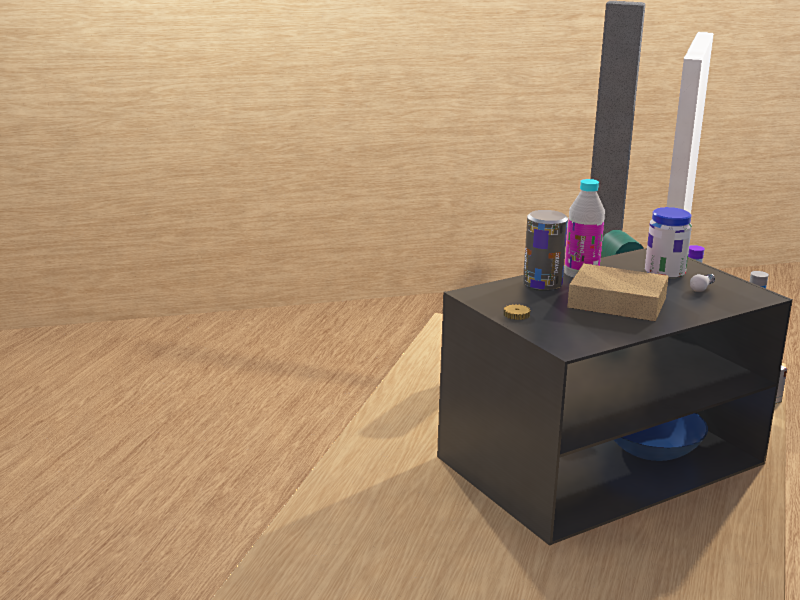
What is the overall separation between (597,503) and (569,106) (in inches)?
112.06

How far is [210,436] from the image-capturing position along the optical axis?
3386mm

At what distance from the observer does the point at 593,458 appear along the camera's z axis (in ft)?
6.289

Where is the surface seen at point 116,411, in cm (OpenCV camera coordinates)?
(-90.6, 35.6, 352.3)

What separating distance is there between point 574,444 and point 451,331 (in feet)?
0.939

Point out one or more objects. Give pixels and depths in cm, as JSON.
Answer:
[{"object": "gear", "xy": [517, 312], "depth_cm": 170.5}, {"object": "jar", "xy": [668, 242], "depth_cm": 185.1}]

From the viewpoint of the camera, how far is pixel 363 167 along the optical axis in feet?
13.923

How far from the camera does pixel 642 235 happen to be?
4.699 meters

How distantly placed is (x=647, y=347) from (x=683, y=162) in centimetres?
129.1

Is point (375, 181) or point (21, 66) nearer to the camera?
point (21, 66)

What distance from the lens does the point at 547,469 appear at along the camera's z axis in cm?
164.8

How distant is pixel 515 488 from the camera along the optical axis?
1.731 metres

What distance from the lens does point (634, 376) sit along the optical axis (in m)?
1.874

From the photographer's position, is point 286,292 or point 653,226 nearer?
point 653,226

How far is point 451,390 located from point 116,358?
231.9cm

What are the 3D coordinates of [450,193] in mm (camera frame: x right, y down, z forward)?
(201, -424, 4384)

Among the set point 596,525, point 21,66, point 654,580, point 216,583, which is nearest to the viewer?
point 654,580

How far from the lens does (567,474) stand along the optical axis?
6.120ft
